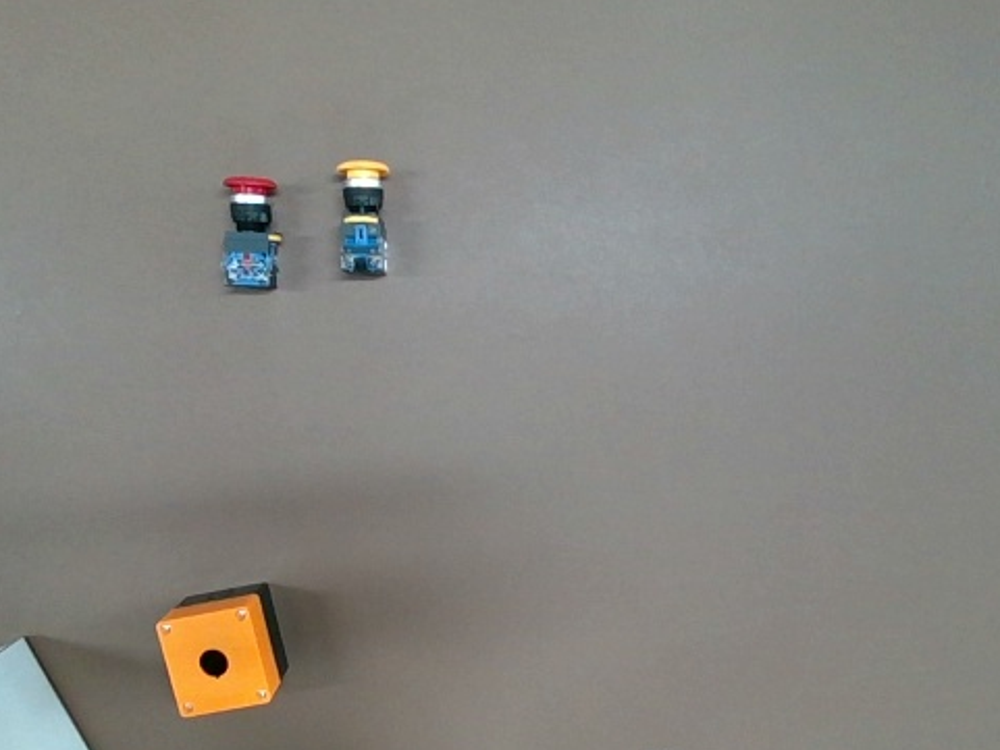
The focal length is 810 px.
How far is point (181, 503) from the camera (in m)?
0.643
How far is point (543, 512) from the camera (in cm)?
64.1
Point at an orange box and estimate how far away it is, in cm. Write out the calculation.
Location: (219, 636)
Edge pixels: (167, 665), (280, 637)
Apparent size = sqrt((280 - 167)^2 + (665 - 637)^2) = 116 px
Actual size: about 8.5 cm
Distance from the camera = focal length * actual size / apparent size = 810 * 8.5 / 116 = 59.4 cm
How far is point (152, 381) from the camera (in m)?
0.626
